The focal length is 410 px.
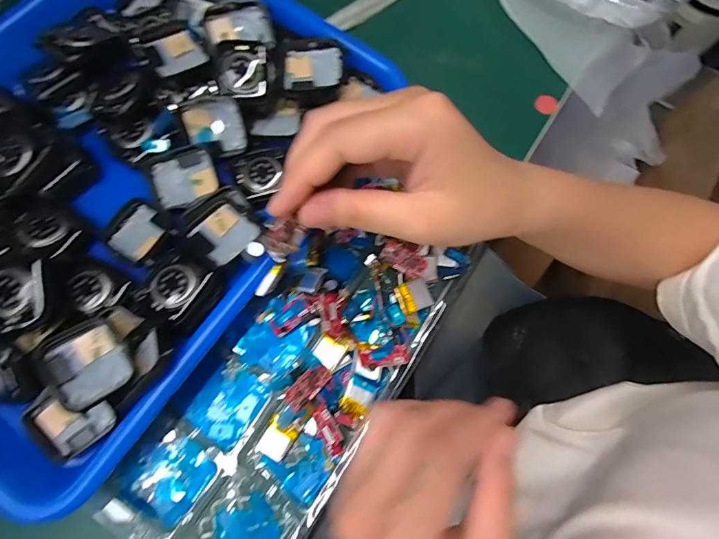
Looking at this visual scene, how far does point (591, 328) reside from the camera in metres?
0.355

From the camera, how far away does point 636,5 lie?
0.963ft

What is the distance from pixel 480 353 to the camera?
0.400 metres

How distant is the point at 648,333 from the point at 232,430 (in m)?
0.332

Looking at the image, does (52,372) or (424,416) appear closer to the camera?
(424,416)

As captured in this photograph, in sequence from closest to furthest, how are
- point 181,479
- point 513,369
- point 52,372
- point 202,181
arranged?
point 52,372 → point 181,479 → point 202,181 → point 513,369

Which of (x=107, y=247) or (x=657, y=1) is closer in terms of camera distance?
(x=107, y=247)

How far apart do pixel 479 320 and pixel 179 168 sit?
0.317 m

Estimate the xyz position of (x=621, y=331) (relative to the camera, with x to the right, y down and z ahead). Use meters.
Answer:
(0.224, 0.053, 0.345)

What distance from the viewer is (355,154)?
168 millimetres

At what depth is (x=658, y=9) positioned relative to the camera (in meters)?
0.287

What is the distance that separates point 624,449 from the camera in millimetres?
255

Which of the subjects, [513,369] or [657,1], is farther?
[513,369]

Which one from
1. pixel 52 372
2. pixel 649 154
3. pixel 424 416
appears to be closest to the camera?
pixel 424 416

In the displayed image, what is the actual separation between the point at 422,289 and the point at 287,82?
158mm

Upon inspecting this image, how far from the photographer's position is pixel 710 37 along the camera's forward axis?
979mm

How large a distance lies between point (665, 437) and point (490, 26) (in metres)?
0.315

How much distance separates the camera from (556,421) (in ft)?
1.059

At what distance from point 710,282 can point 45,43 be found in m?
0.447

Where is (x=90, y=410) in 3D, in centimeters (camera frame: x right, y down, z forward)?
(-13.5, 7.1, 21.2)

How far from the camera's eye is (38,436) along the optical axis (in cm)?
22.5

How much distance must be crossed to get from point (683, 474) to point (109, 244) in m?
0.332

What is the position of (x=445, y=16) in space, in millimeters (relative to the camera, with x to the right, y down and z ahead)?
(72, -210, 339)
